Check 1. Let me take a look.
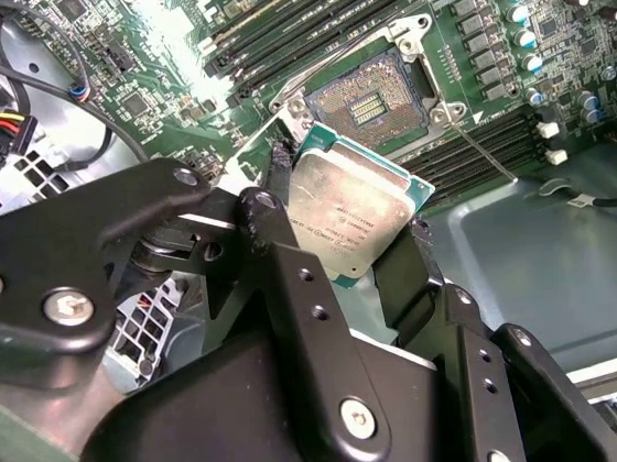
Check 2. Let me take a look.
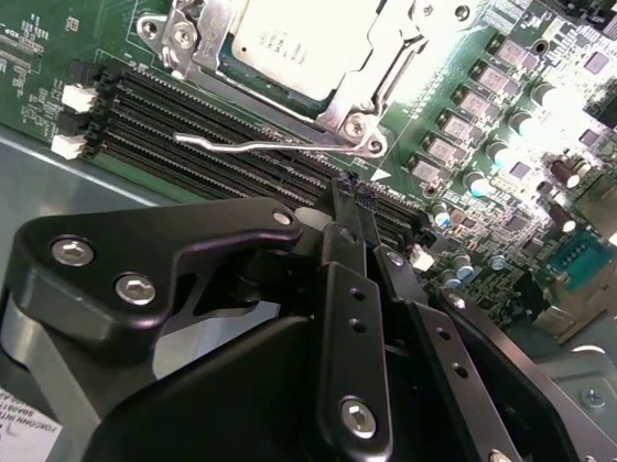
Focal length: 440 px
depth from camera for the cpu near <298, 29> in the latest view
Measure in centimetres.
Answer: 14.6
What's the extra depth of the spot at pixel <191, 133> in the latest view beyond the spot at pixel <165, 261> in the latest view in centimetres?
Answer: 9.4
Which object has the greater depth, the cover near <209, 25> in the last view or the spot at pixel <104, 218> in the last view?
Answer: cover near <209, 25> in the last view
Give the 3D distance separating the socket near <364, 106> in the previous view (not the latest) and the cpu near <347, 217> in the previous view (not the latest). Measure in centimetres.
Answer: 13.3
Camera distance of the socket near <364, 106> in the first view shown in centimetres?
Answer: 25.9
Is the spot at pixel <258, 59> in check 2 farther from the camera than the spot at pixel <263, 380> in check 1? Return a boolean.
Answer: true
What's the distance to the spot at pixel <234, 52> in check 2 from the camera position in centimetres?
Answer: 15.1
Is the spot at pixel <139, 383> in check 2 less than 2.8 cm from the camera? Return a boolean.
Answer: false
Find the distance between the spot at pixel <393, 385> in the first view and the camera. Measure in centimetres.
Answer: 8.3
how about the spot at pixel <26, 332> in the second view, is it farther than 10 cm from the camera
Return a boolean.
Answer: false
